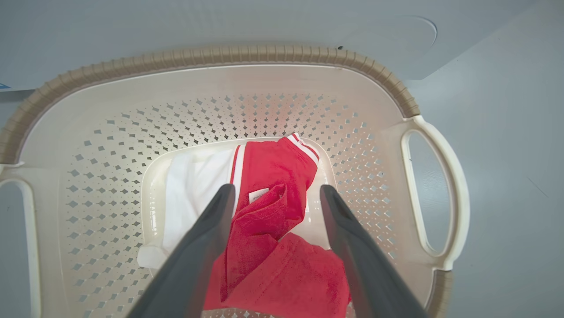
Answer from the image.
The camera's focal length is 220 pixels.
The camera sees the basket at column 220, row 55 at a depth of 14 cm.
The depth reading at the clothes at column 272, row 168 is 23 cm.
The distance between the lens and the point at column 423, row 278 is 14 cm.
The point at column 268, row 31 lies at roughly 18 cm from the camera.
